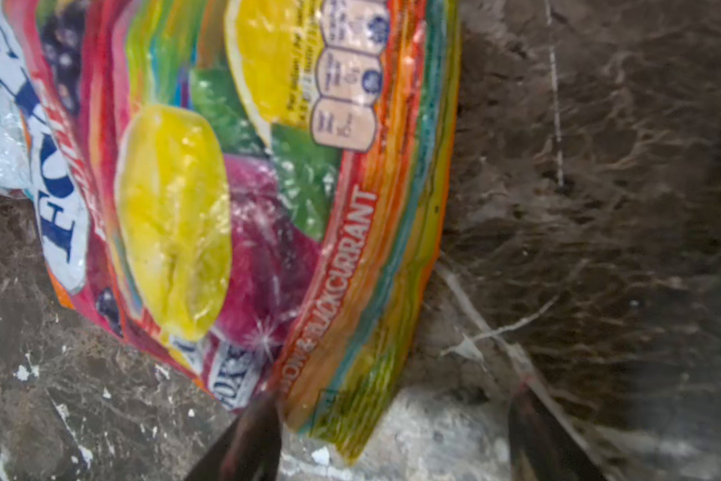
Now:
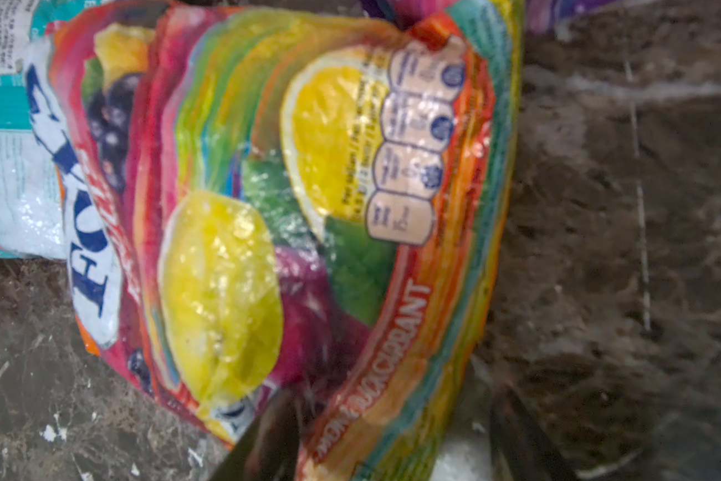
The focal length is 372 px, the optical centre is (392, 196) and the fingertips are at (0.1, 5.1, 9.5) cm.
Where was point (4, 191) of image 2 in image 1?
out of view
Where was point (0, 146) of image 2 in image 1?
out of view
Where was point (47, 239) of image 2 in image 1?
out of view
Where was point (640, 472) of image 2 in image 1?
[556, 317]
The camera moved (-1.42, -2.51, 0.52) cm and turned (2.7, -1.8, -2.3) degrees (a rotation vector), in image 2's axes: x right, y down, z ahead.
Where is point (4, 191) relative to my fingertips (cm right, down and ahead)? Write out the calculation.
Match in image 1: out of view, so can't triangulate
Estimated depth ≈ 13.9 cm
Right of the camera = (x - centre x) × depth / focal length = (4 - 392) × 13.9 / 372 = -14.5 cm
Down from the camera = (y - centre y) × depth / focal length = (191 - 196) × 13.9 / 372 = -0.2 cm
From the fingertips = (right, down, depth) - fingertips = (-14.5, -0.2, 13.9) - (0.1, 5.1, 9.5) = (-14.6, -5.3, 4.4) cm
Is that point where the fingertips would close? no
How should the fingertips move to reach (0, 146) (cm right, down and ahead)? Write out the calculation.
Match in image 1: out of view, so can't triangulate
Estimated depth ≈ 13.7 cm
Right of the camera ≈ -14.5 cm
Down from the camera ≈ -1.7 cm
From the fingertips = (right, down, depth) - fingertips = (-14.5, -1.7, 13.7) - (0.1, 5.1, 9.5) = (-14.6, -6.8, 4.2) cm
Is that point where the fingertips would close? no
